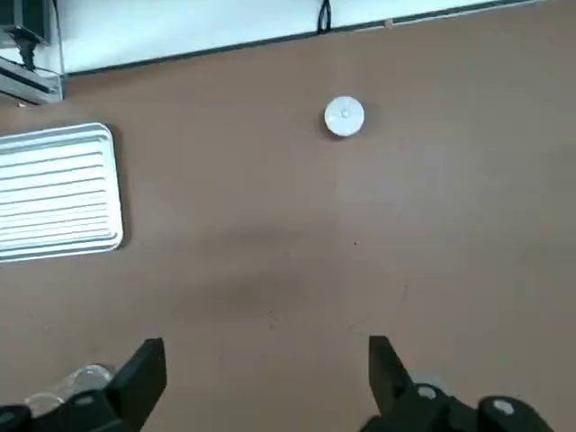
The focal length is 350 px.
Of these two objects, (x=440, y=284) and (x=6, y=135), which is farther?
(x=6, y=135)

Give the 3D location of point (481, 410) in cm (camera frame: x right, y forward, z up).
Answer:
(5.2, 9.2, -5.2)

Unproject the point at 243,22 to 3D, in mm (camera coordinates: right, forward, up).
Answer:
(-67, 510, 287)

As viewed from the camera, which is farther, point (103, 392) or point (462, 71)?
point (462, 71)

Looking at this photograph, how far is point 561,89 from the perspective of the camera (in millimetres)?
460

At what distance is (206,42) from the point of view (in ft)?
1.701

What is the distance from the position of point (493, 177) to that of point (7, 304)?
0.774 meters

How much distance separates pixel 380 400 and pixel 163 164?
489mm

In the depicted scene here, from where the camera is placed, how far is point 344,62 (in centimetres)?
49.3

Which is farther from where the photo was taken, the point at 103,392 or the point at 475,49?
the point at 475,49

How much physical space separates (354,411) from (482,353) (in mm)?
200

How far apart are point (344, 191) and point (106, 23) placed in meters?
0.450

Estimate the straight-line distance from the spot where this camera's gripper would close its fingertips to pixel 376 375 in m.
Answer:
0.050

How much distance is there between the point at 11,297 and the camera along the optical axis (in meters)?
0.567

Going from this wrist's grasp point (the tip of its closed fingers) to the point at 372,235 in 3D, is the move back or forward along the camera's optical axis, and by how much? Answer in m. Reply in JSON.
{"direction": "forward", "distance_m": 0.340}

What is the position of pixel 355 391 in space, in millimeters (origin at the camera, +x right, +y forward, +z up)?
(97, 503, -252)

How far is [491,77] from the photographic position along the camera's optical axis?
0.470m

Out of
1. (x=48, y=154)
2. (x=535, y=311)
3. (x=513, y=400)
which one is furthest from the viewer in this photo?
(x=48, y=154)

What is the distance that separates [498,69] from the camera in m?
0.469

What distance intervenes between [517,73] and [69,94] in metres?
0.660

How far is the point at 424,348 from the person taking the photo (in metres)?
0.490

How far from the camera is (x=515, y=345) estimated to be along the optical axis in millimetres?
476

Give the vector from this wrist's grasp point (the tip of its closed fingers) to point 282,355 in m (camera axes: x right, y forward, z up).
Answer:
(-0.002, 0.360, -0.151)

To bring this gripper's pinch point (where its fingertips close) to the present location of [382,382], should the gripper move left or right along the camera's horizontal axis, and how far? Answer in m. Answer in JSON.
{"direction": "right", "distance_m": 0.040}

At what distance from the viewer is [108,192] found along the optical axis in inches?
21.12

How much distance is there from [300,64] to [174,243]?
0.325 meters

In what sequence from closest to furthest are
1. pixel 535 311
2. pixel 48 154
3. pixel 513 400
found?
pixel 513 400 → pixel 535 311 → pixel 48 154
